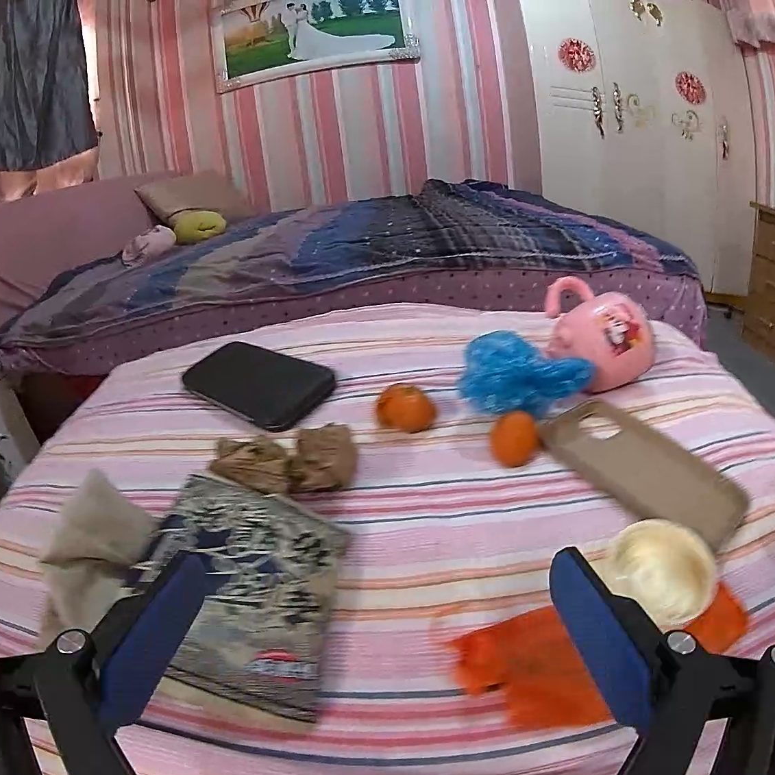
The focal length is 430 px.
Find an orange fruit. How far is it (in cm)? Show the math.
Pixel: (513, 437)
Opposite edges: (507, 413), (519, 466)
Size in pixels = √((519 − 507)² + (466 − 413)²) = 54 px
True size ≈ 3.5 cm
Depth = focal length × true size ÷ size in pixels = 430 × 3.5 ÷ 54 = 27.9 cm
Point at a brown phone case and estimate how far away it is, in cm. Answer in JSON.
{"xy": [639, 465], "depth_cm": 24.0}
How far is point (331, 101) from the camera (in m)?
2.07
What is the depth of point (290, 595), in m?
0.18
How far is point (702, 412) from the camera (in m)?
0.27
